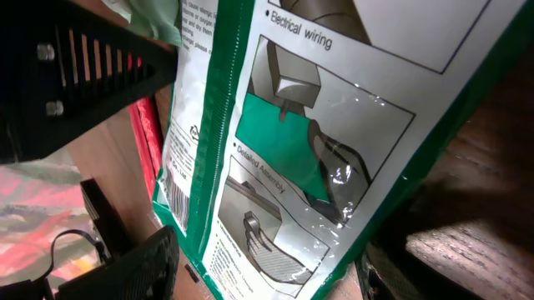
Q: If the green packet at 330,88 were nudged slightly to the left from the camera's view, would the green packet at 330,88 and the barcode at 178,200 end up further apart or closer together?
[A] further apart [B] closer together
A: [B] closer together
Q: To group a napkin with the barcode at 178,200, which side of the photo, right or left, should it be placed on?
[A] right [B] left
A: [B] left
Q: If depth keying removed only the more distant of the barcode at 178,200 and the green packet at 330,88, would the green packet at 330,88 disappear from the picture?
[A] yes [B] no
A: [B] no
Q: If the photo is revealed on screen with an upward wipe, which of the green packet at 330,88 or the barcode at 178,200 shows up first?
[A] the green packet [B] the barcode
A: [B] the barcode
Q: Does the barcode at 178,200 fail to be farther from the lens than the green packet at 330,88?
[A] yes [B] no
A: [B] no
